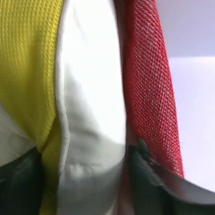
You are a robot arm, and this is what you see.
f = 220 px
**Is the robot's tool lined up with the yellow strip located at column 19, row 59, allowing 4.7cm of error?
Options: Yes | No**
No

